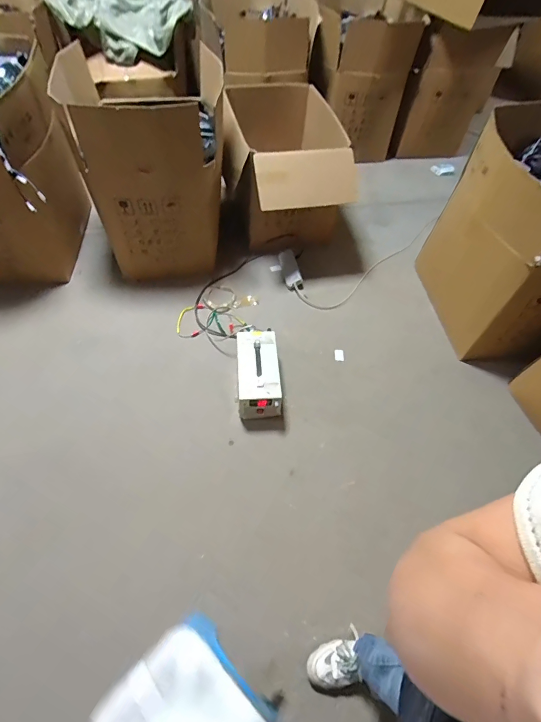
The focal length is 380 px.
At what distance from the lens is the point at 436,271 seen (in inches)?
58.27

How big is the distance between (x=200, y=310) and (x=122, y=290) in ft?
1.291

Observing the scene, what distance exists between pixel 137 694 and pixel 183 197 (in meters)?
1.449

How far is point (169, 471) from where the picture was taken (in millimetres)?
1308

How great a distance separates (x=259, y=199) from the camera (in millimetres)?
1523

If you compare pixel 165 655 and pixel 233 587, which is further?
pixel 233 587

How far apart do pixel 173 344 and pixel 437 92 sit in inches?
82.84

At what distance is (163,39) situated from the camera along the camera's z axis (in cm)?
165.7

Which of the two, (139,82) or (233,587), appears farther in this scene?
(139,82)

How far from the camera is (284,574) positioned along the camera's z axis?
120.0 cm

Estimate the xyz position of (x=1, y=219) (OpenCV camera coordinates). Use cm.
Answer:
(-97.2, -51.1, 136.7)

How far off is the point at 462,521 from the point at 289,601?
3.610ft

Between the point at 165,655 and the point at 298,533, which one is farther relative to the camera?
the point at 298,533

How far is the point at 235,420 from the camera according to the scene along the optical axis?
4.443 ft

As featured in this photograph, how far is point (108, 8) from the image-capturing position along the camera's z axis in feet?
5.379

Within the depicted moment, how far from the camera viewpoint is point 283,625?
42.41 inches

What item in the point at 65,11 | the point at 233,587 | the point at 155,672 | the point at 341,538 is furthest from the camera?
the point at 65,11

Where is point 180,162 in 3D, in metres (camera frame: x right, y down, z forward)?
(-0.314, -0.693, 1.321)

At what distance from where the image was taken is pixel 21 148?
4.184 ft

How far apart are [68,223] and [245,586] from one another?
4.883ft

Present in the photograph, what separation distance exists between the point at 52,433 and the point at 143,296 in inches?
30.73

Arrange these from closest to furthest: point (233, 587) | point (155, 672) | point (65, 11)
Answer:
point (155, 672)
point (233, 587)
point (65, 11)

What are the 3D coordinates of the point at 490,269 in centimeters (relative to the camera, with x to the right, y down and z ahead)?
(77.6, -32.3, 133.3)
